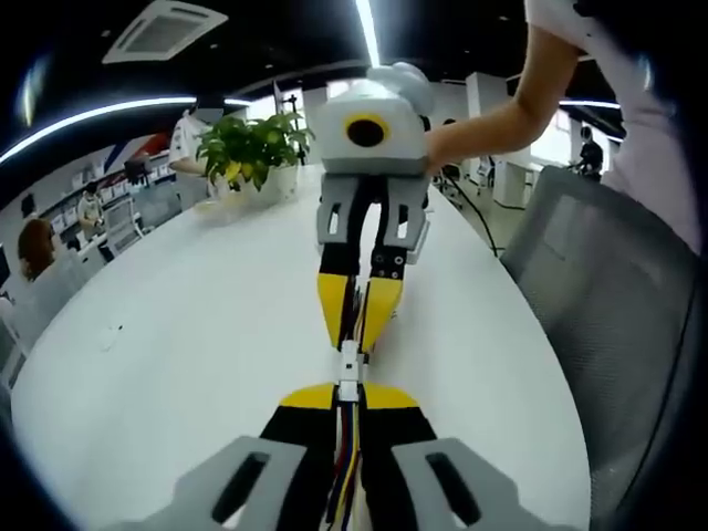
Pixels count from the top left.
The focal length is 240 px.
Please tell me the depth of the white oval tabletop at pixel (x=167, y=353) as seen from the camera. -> 8.0 inches.
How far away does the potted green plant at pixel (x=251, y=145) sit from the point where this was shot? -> 21.7 inches.
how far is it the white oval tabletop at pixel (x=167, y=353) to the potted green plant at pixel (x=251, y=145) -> 23.0 inches.
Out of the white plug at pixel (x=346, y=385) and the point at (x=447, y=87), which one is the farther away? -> The point at (x=447, y=87).
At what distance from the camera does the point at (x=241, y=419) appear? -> 5.8 inches.
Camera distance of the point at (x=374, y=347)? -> 8.1 inches.
